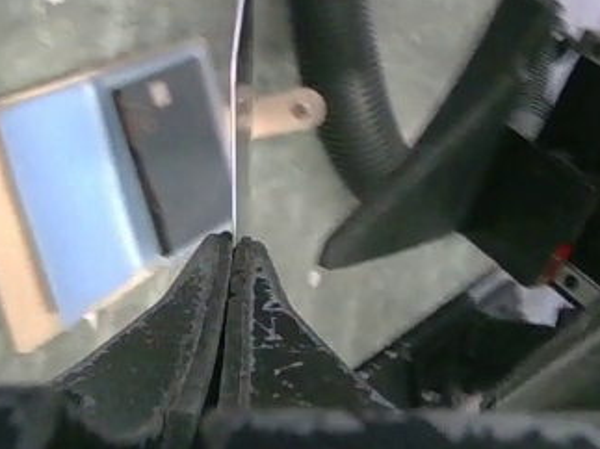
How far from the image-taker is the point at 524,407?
235mm

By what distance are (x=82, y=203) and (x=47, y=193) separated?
2.1cm

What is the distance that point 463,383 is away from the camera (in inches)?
25.93

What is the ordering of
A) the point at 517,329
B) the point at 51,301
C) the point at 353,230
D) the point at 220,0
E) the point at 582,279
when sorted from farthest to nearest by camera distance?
the point at 517,329 > the point at 220,0 > the point at 51,301 > the point at 582,279 > the point at 353,230

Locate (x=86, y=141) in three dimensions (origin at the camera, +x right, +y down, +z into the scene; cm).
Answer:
(-9.6, -3.7, 35.4)

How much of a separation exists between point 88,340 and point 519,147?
8.24 inches

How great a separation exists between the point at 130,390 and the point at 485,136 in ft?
0.769

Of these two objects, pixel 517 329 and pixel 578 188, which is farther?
pixel 517 329

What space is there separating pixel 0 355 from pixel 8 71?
4.71 inches

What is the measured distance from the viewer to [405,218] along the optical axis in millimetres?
289

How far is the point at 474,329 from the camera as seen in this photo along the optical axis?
671mm

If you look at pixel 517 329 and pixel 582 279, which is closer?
pixel 582 279

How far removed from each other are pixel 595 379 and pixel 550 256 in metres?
0.062

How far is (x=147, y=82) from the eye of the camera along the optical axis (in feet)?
1.206

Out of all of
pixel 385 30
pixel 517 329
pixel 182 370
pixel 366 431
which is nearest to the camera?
pixel 366 431

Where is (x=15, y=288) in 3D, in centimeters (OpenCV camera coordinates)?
(-11.8, 2.6, 33.1)

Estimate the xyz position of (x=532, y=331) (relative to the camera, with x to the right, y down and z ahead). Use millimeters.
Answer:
(187, 85, 662)

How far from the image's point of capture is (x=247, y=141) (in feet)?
1.479

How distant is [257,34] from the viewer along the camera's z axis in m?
0.460

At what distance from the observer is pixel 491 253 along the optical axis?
1.051ft

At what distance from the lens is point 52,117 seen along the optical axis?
0.339m

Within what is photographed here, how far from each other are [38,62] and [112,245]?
0.089 metres
